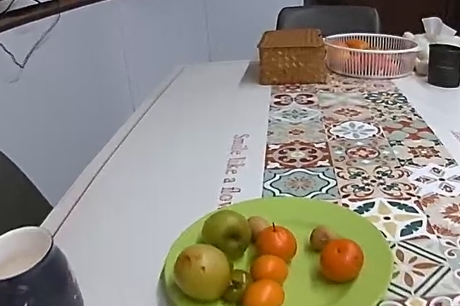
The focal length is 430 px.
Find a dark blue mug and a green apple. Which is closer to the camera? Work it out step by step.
Dark blue mug: at (30, 285), depth ≈ 31.2 cm
Green apple: at (227, 231), depth ≈ 42.5 cm
Comparison: 31.2 < 42.5
Answer: dark blue mug
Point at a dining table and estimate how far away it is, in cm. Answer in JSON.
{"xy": [157, 173], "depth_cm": 64.3}
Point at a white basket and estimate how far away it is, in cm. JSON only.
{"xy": [372, 53], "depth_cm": 98.6}
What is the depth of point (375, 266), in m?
0.404
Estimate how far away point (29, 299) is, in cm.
31.0
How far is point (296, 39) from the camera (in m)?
1.037
